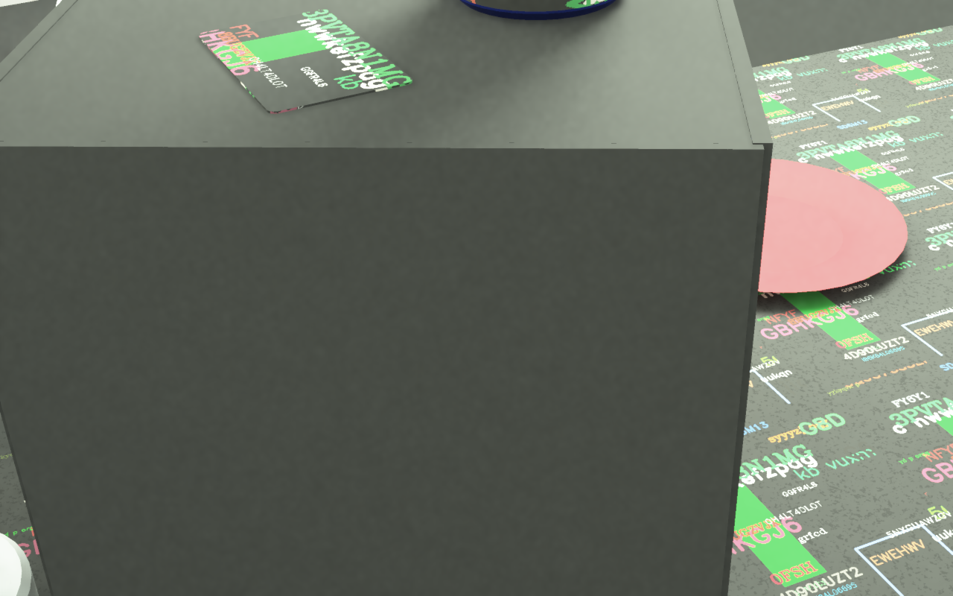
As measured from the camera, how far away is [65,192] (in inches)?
17.16

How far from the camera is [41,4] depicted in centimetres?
341.3

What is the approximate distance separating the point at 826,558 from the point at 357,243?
0.394 metres

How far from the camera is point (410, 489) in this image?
49.4 centimetres

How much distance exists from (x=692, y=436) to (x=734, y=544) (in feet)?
0.909

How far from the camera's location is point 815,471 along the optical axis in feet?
2.549

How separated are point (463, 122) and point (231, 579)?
0.216 meters

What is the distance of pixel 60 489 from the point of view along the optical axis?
19.94 inches

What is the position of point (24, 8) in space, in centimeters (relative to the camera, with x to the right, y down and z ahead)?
(-117.1, -74.9, 339.2)

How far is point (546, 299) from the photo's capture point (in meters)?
0.445

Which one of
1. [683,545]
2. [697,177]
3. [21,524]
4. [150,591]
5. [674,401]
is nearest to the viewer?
[697,177]

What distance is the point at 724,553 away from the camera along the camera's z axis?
19.71 inches

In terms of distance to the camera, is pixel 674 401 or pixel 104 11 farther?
pixel 104 11

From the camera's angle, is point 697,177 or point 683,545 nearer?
point 697,177

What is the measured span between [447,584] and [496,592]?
20 millimetres

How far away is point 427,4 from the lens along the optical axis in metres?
0.531

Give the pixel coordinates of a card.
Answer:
(302, 61)

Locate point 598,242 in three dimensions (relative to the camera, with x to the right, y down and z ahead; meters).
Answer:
(0.040, -0.018, 0.432)
